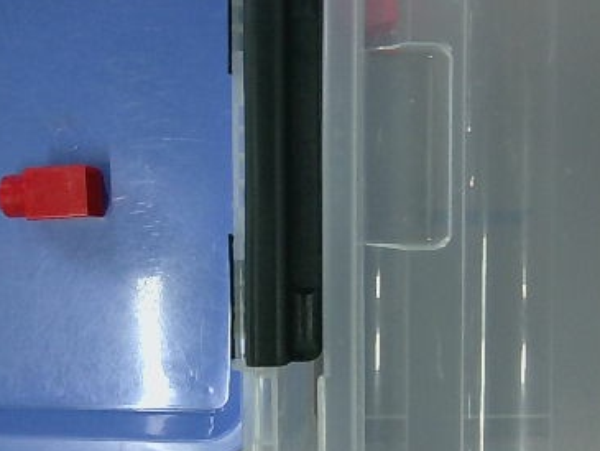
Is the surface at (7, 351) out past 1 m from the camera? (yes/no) no
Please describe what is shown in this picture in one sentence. A red block lies on a blue plastic surface at the left, beside a dark latch-like strip and a translucent plastic container on the right.
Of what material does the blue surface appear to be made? Smooth, glossy plastic
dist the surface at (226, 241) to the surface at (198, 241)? approximately 0.018 m
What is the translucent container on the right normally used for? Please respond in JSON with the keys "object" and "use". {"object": "translucent container", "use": "storing and organising items"}
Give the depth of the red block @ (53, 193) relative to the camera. approximately 0.464 m
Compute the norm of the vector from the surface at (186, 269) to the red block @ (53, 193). approximately 0.092 m
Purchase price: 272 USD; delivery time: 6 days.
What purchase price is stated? 272 USD
